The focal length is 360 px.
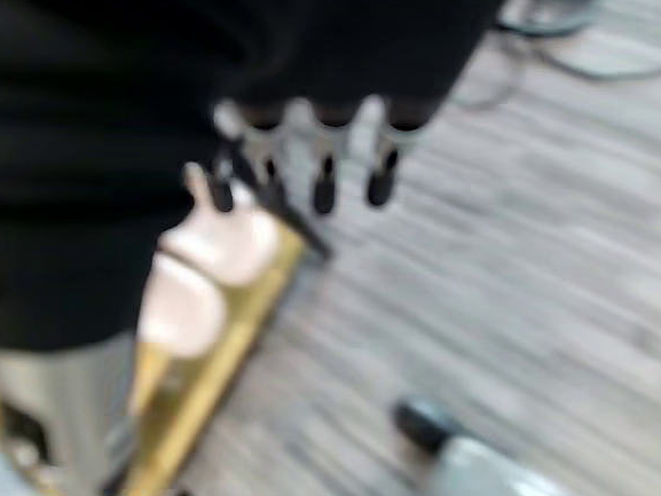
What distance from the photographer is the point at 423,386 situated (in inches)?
23.89

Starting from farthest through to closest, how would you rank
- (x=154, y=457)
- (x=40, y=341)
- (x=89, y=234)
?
(x=154, y=457) → (x=40, y=341) → (x=89, y=234)

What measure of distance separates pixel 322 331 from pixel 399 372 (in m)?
0.15

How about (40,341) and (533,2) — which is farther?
(533,2)

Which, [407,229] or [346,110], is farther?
[407,229]

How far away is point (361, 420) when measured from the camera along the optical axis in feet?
2.01

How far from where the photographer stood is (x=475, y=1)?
7.2cm

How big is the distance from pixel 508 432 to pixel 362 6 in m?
0.65

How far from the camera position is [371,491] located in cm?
59.3

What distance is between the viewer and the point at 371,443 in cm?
60.1

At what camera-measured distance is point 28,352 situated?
0.10 meters

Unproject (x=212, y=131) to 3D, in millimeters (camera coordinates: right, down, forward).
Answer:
(-22, -22, 67)

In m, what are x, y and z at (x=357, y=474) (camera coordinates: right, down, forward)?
(0.047, 0.388, 0.603)

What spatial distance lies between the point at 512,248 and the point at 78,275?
666 millimetres

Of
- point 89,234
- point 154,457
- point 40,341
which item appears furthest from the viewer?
point 154,457

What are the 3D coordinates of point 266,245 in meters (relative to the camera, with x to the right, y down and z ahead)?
(-0.079, -0.003, 0.439)

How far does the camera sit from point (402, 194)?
699 mm

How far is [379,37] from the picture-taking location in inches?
2.95

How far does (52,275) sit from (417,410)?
1.913ft

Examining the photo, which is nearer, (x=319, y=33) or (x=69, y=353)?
(x=319, y=33)

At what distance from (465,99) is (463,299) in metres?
0.38

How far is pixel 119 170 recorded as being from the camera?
0.06 metres

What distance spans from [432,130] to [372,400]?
0.51 meters
